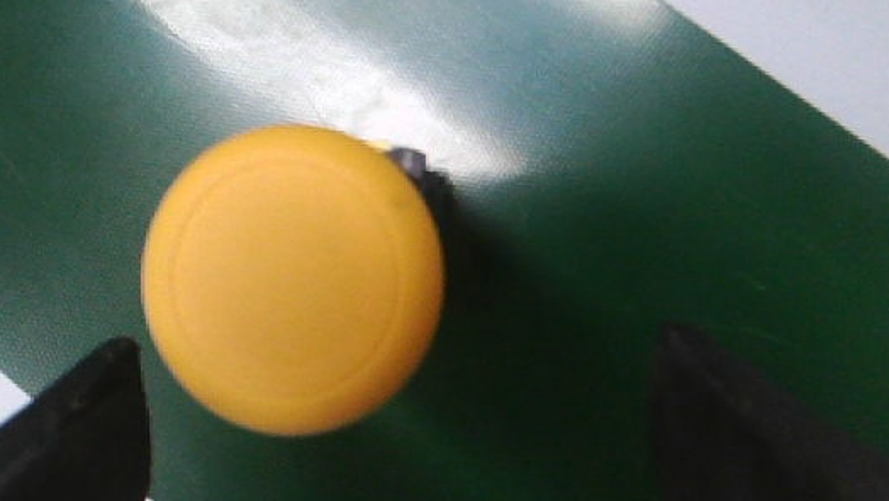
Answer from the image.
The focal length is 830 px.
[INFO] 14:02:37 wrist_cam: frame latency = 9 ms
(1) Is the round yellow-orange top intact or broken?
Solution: Intact
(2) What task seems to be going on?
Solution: Possibly reaching for the round yellow-orange object
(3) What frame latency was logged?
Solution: The logged frame latency was 9 ms.
(4) fingertips—the yellow button at pixel (294,277) distance in centimetres? Round it. Just the number.
Solution: 3
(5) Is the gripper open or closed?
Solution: Open
